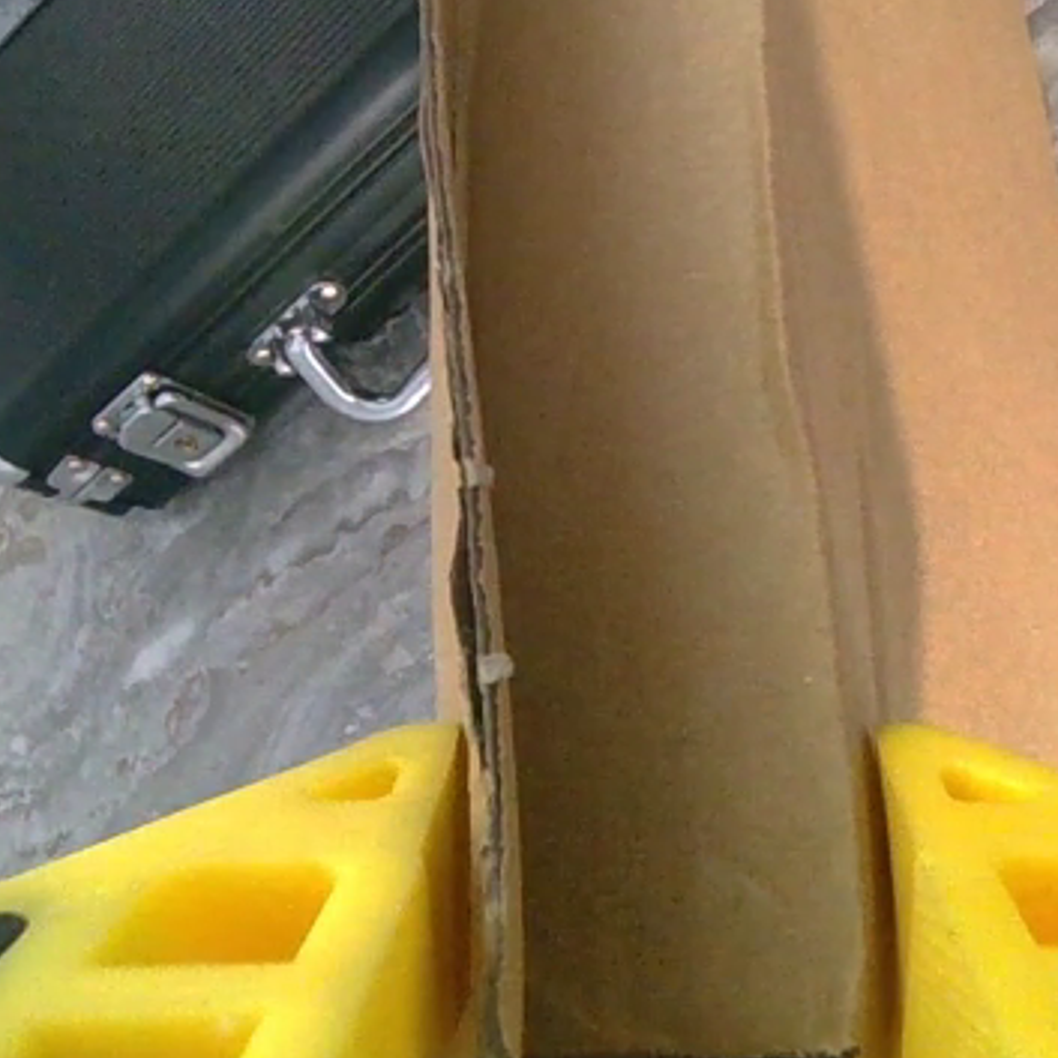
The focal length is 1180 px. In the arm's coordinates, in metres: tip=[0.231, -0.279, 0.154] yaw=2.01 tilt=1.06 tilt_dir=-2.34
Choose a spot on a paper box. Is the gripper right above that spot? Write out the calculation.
Paper box: pixel (726, 235)
Going straight down, the gripper lands at: (666, 798)
Error right in the picture ≈ 0.011 m
Error up in the picture ≈ 0.046 m
Picture right, in the arm's axes = (cos(yaw), sin(yaw)) = (cos(2.01), sin(2.01)) = (-0.425, 0.905)
Picture up, in the arm's axes = (-sin(yaw), cos(yaw)) = (-0.905, -0.425)
Move = error right * picture right + error up * picture up = 0.011 * (-0.425, 0.905) + 0.046 * (-0.905, -0.425) = (-0.046, -0.010) m
New position = tip + move = (0.231, -0.279) + (-0.046, -0.010) = (0.185, -0.289) m
Length of the move = sqrt((-0.046)^2 + (-0.010)^2) = 0.047 m
Lined up (within 0.02 m)? 0.047 >= 0.02, so no
